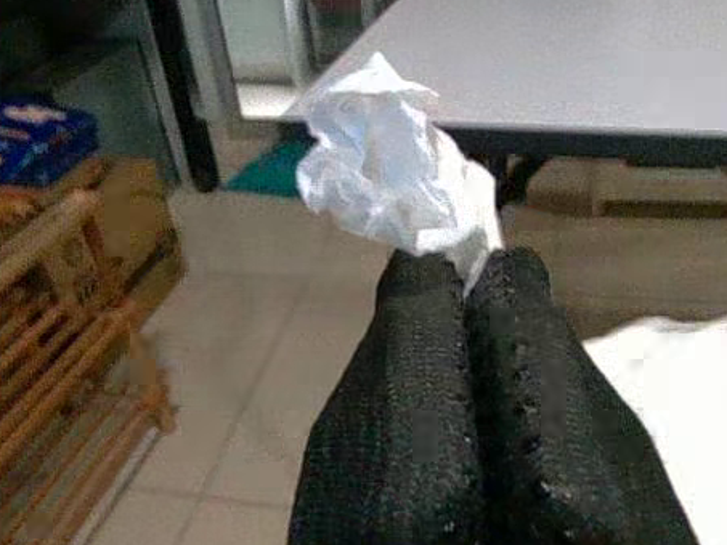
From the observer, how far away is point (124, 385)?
1186 mm

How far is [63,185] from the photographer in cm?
113.7

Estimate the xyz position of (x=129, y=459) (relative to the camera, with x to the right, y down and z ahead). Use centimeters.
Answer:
(-36.8, 29.3, 108.4)

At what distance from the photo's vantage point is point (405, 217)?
0.294 ft

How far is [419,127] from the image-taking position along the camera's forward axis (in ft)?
0.295

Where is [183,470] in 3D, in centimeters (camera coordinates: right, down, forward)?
(-27.5, 30.4, 105.3)

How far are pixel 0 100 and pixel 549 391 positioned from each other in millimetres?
1281

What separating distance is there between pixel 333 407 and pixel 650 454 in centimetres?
3.2

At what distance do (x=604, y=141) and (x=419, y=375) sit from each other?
1.128 ft

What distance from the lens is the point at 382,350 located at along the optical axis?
0.069 meters

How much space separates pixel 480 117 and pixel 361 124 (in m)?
0.328

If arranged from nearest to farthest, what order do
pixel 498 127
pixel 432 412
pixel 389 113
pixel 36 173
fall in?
pixel 432 412 → pixel 389 113 → pixel 498 127 → pixel 36 173

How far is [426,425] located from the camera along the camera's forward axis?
0.061 m

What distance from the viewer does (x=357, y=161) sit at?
88 millimetres

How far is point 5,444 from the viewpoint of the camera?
799mm

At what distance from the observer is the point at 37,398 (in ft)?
2.830

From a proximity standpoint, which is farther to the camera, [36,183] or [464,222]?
[36,183]

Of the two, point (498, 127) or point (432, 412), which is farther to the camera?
point (498, 127)

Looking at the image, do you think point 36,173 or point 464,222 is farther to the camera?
point 36,173

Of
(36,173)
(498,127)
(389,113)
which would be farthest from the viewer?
(36,173)

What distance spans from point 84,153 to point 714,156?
1.088 meters

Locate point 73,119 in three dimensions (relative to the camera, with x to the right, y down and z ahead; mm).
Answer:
(-500, -266, 1144)
